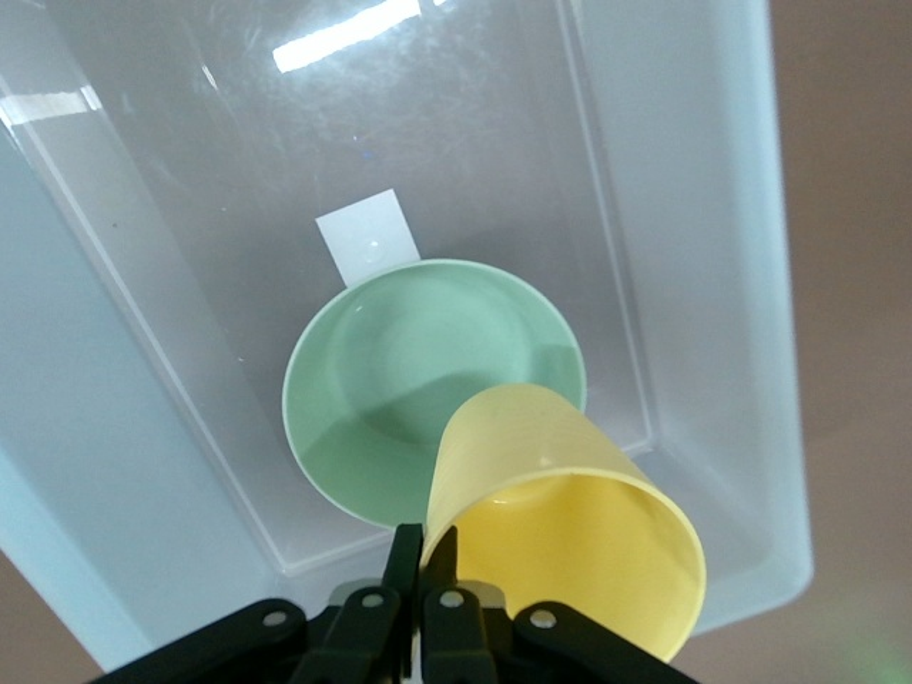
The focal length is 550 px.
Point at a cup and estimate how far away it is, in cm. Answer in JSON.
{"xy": [570, 527], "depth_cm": 20.8}
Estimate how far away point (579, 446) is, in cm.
15.1
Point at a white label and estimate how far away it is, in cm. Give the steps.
Position in the image: (368, 237)
Endpoints: (331, 253), (406, 223)
Span in the image = sqrt((406 - 331)^2 + (253 - 223)^2) = 81 px
True span ≈ 3.5 cm
Distance from the camera = focal length * true span / span in the image = 550 * 3.5 / 81 = 23.8 cm
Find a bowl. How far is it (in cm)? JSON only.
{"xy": [399, 386], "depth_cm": 26.4}
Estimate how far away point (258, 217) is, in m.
0.228
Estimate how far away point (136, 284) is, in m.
0.231
